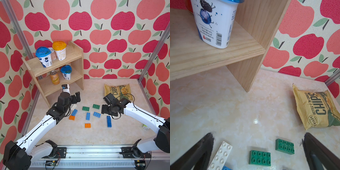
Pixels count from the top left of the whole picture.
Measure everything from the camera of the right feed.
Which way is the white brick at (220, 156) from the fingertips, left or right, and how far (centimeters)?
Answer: left by 10.3
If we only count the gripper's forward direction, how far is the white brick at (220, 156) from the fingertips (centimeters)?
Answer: 8.3
